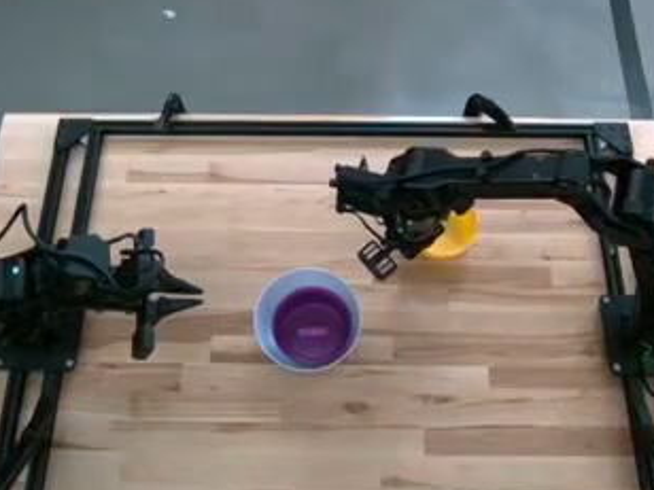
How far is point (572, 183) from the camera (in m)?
0.715
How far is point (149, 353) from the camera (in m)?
0.903
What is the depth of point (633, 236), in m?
0.725
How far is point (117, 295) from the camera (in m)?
0.903
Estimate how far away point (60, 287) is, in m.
0.857
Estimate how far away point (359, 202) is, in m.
0.893
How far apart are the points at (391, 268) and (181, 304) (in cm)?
30.4
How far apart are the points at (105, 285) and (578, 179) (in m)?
0.608
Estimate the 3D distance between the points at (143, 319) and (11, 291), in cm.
17.2
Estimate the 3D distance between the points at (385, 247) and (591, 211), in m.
0.329
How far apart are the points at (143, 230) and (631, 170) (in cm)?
64.3
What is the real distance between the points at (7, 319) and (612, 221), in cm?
75.4
